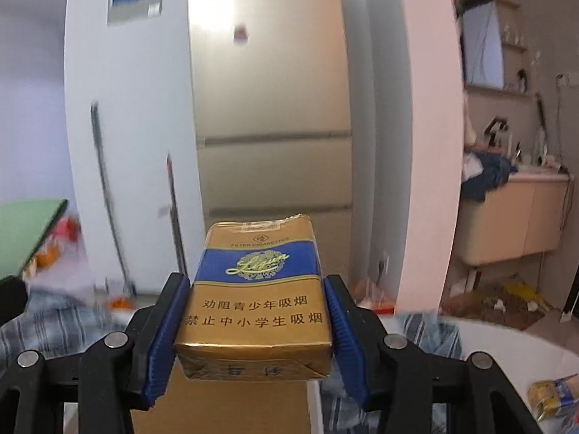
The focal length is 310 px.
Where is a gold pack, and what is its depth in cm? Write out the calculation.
Position in the image: (256, 305)
Endpoints: (189, 297), (325, 297)
Span in the image = 325 − 189 = 136 px
True span ≈ 4.8 cm
Depth = focal length × true span ÷ span in the image = 310 × 4.8 ÷ 136 = 10.9 cm
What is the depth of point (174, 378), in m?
0.330
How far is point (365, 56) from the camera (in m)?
1.388
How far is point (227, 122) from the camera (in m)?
1.008
